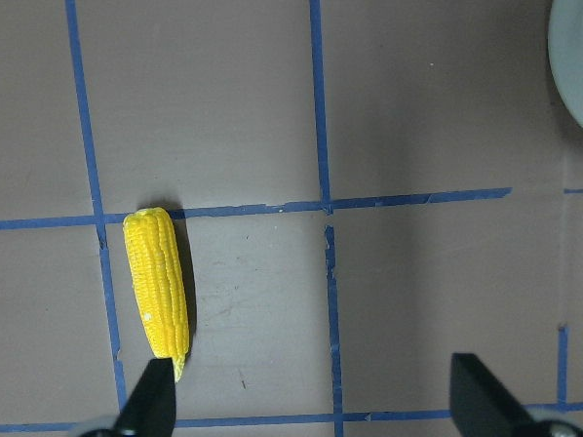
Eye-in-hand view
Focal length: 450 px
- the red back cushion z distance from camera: Not in the image.
